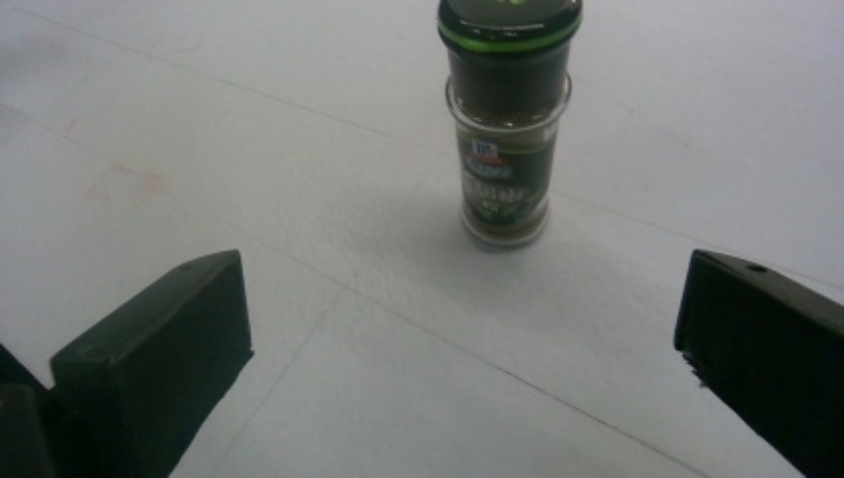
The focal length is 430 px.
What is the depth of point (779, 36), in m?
0.26
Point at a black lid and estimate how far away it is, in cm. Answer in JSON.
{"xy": [484, 24], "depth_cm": 11.6}
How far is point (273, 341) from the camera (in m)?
0.20
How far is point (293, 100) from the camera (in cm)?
28.9
